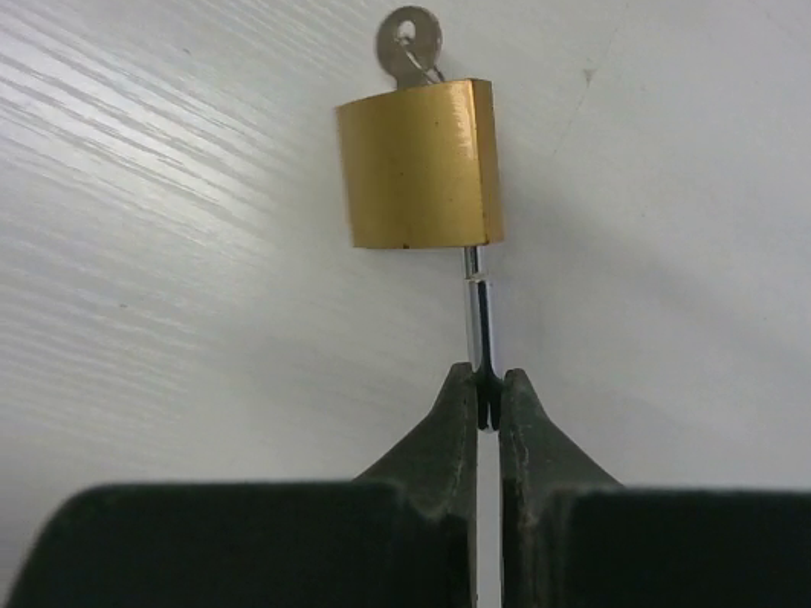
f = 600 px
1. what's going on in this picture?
a dark gripper is holding the metal shackle of a gold padlock with a key in it, over a pale surface.
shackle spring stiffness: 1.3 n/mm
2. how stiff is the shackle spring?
1.3 n/mm
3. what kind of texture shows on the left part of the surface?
fine wood-grain-like lines
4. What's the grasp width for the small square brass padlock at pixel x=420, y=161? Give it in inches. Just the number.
1.6
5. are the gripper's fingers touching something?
yes, they're pinching a shiny metal bar.
